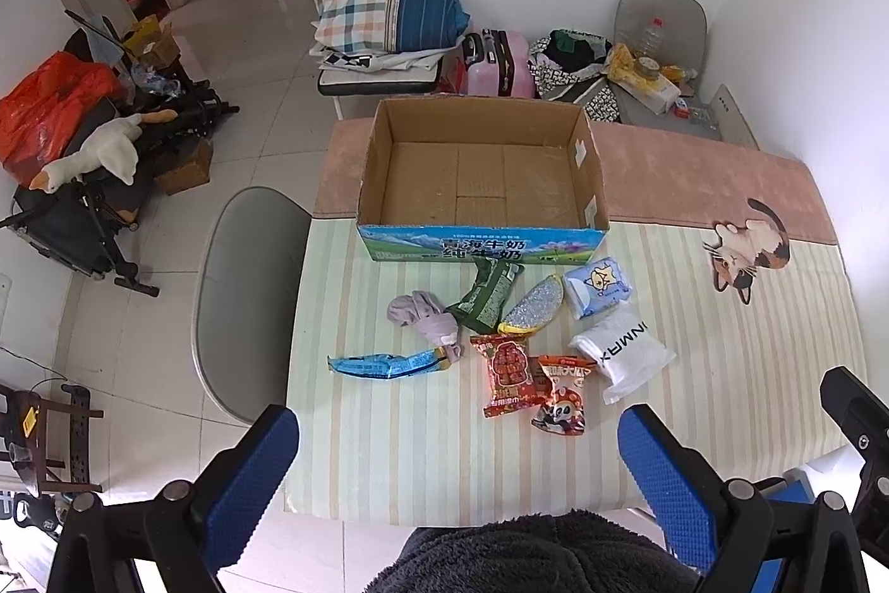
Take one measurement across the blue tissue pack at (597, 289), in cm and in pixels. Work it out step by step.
Actual span ≈ 7.3 cm
Opposite edges: (587, 263), (605, 310)
Span in pixels = √((605 - 587)² + (310 - 263)²) = 50 px
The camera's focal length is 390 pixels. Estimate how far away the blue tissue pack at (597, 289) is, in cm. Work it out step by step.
Distance from the camera = focal length · actual span / span in pixels = 390 · 7.3 / 50 = 56.9 cm
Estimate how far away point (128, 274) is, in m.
1.193
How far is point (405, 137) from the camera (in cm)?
64.4
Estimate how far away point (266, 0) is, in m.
2.210
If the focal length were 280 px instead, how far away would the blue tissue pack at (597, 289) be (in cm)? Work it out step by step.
Distance from the camera = focal length · actual span / span in pixels = 280 · 7.3 / 50 = 40.9 cm
